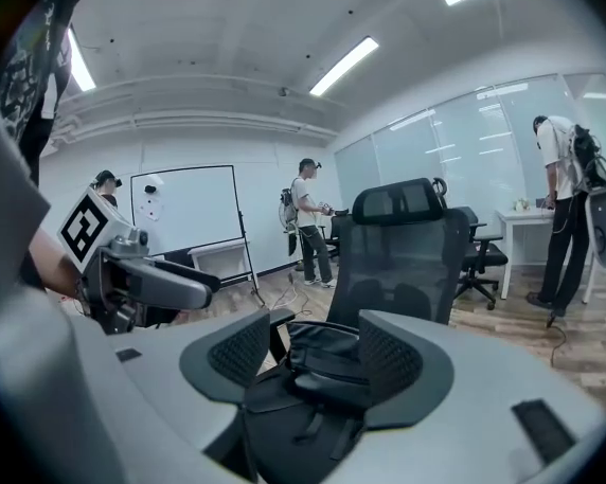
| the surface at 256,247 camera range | 2.9 metres |
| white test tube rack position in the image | Not in view |
